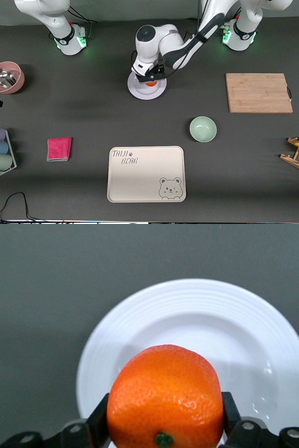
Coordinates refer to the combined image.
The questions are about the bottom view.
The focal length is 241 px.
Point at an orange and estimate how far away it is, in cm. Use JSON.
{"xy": [165, 406], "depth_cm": 11.6}
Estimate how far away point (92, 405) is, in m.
0.232
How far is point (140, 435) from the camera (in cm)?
11.8
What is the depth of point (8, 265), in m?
0.243
